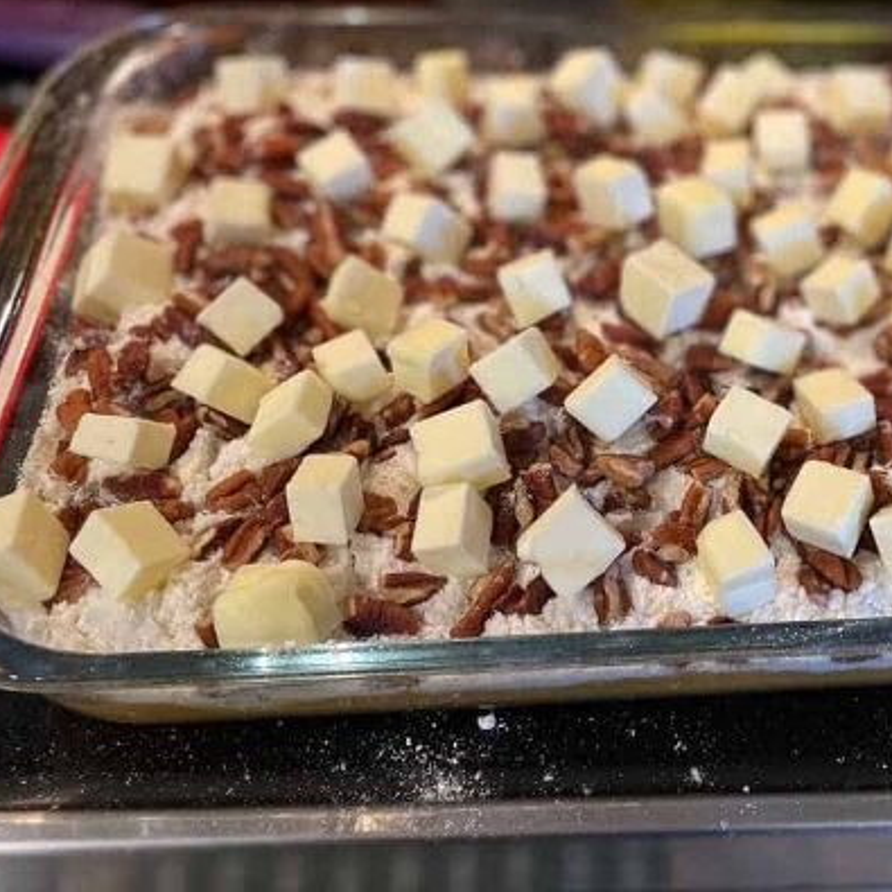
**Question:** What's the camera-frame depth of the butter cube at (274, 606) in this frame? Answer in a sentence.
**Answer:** The butter cube at (274, 606) appears at a camera distance of 39.8 centimetres.

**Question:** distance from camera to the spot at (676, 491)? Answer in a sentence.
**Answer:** Relative to the camera, the spot at (676, 491) sits at a depth of 43.6 centimetres.

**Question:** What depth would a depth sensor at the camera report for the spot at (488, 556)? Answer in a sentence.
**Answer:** From the lens, the spot at (488, 556) is about 42.2 centimetres away.

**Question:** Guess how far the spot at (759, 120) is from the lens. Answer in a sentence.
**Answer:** The distance between the lens and the spot at (759, 120) is 52.1 centimetres.

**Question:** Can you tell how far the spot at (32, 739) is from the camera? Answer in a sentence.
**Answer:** The range from the camera to the spot at (32, 739) is 41.4 centimetres.

